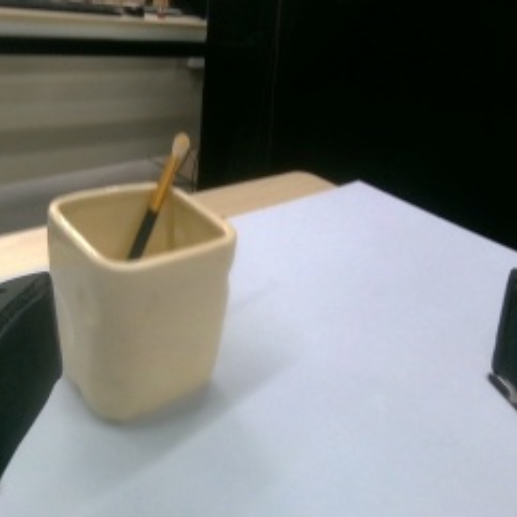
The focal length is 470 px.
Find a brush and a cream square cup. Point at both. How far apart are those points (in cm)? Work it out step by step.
Brush: at (158, 201), depth ~ 27.8 cm
Cream square cup: at (141, 304), depth ~ 21.4 cm
Gap across the image ~ 5.5 cm
Depth gap = 27.8 - 21.4 = 6.4 cm
Straight-line distance = sqrt(gap across the image**2 + depth gap**2) = sqrt(5.5**2 + 6.4**2) = 8.4 cm
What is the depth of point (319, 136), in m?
1.39
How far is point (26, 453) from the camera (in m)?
0.24
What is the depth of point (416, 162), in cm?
119.2
